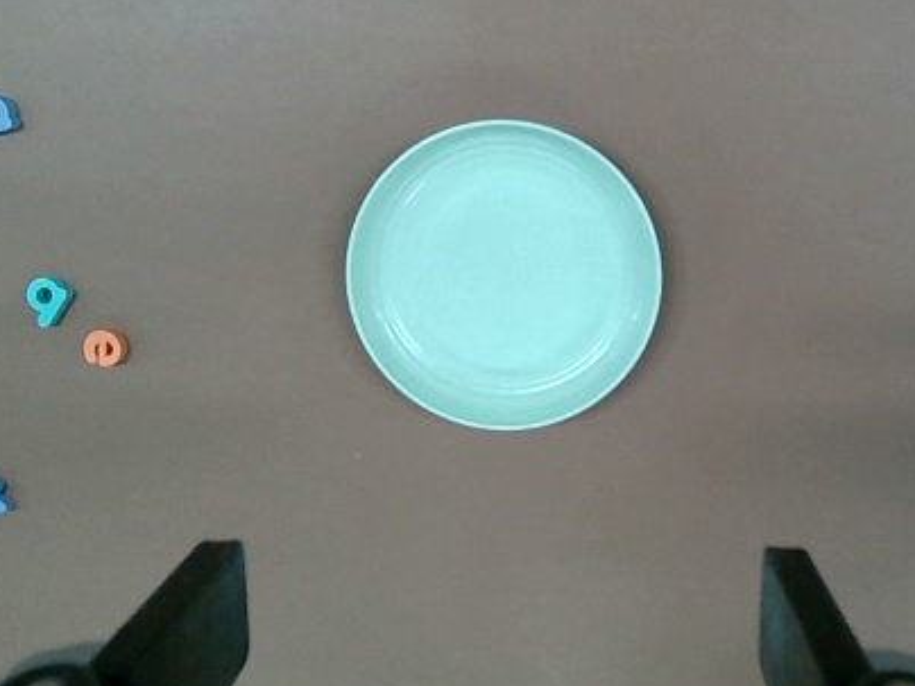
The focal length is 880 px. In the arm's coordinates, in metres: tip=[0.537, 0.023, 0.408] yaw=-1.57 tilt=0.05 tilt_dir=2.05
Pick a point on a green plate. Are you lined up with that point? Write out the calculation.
Green plate: pixel (503, 272)
Spot straight below the gripper: (576, 252)
Error right in the picture ~ -0.048 m
Error up in the picture ~ -0.013 m
Picture right, in the arm's axes = (cos(yaw), sin(yaw)) = (cos(-1.57), sin(-1.57)) = (0.001, -1.000)
Picture up, in the arm's axes = (-sin(yaw), cos(yaw)) = (1.000, 0.001)
Move = error right * picture right + error up * picture up = -0.048 * (0.001, -1.000) + (-0.013) * (1.000, 0.001) = (-0.013, 0.048) m
New position = tip + move = (0.537, 0.023) + (-0.013, 0.048) = (0.524, 0.071) m
Distance to move = sqrt((-0.013)**2 + 0.048**2) = 0.050 m
Lined up (within 0.02 m)? 0.050 >= 0.02, so no
